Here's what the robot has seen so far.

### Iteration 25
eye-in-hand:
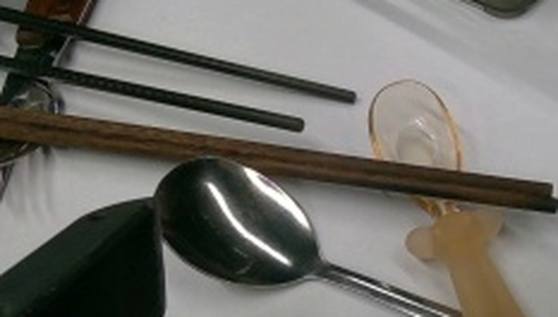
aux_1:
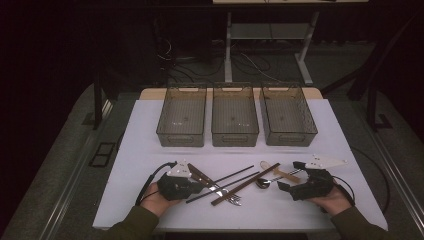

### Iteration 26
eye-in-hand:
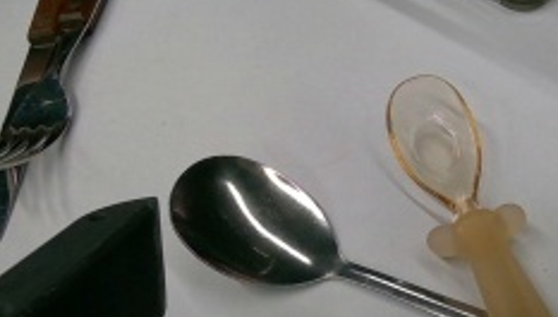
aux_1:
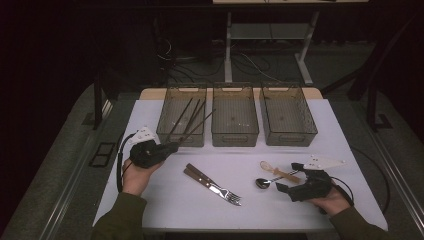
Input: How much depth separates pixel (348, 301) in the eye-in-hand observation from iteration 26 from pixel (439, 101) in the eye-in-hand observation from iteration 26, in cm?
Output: 4.0 cm
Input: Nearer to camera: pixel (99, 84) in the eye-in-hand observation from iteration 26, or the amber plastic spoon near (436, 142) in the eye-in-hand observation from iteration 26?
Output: the amber plastic spoon near (436, 142) in the eye-in-hand observation from iteration 26
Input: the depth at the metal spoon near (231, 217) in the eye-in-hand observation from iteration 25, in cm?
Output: 15.1 cm
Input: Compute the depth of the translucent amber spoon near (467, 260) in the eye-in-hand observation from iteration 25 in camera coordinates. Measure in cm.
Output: 12.9 cm
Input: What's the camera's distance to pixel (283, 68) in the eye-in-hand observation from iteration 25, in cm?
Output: 21.4 cm
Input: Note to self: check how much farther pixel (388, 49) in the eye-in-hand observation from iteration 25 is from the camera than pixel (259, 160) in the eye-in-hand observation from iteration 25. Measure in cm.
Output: 4.1 cm
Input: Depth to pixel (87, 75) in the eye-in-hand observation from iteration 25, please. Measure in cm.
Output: 23.1 cm
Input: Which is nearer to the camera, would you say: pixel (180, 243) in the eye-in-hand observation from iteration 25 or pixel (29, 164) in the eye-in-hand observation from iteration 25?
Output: pixel (180, 243) in the eye-in-hand observation from iteration 25
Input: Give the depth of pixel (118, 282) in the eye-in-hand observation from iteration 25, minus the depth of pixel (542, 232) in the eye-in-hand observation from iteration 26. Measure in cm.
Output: -6.3 cm
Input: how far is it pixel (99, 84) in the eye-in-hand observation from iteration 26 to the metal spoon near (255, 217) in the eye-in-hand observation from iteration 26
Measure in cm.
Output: 11.7 cm
